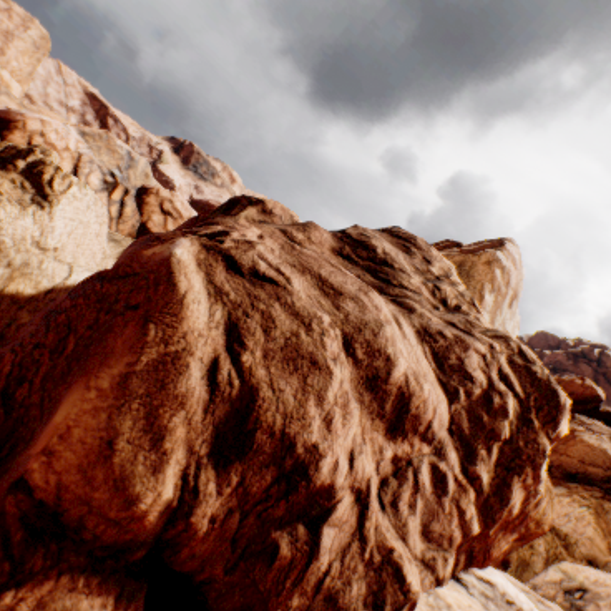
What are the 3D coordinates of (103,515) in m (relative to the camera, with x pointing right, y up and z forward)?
(-3.27, -3.31, 9.14)

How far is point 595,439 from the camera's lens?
122 feet

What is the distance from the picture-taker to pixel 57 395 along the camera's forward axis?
35.3 ft

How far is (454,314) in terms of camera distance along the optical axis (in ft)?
61.8

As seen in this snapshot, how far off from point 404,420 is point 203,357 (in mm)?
5539

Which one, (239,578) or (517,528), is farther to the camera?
(517,528)

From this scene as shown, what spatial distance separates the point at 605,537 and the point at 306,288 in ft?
77.1

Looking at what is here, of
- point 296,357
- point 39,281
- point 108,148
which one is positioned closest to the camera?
point 296,357

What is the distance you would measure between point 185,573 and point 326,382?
4.44m

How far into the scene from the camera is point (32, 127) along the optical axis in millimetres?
38236

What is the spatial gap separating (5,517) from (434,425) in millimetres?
9910

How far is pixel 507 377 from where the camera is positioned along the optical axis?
662 inches

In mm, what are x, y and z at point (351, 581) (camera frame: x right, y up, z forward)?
(900, -5405, 11585)

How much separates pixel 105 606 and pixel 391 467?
6.82 meters

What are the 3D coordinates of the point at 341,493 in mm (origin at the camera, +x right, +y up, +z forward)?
(724, -3776, 11670)

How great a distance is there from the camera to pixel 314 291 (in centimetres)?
1412

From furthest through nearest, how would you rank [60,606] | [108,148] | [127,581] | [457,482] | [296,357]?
[108,148], [457,482], [296,357], [127,581], [60,606]

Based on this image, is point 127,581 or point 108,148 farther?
point 108,148

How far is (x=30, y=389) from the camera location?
11.4m

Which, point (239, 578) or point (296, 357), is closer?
point (239, 578)

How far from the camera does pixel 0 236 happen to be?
731 inches

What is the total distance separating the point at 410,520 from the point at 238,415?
549cm

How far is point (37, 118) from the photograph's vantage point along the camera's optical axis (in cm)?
3862
